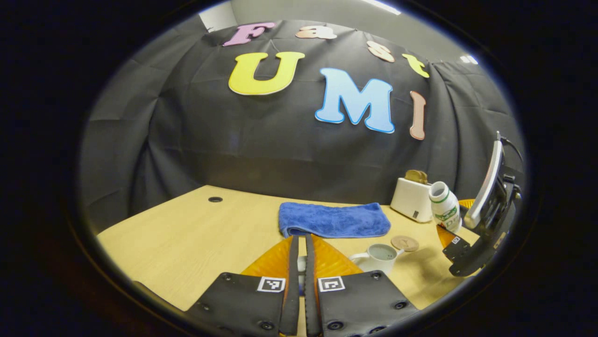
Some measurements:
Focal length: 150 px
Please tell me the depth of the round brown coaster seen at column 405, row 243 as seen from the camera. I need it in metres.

0.308 metres

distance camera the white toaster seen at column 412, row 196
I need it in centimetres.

52.5 centimetres

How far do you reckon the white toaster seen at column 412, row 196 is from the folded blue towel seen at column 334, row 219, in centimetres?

39.8 centimetres

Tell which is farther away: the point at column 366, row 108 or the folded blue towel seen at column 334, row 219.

The point at column 366, row 108

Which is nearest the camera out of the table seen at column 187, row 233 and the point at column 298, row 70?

The table seen at column 187, row 233

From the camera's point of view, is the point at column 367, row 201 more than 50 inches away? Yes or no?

No

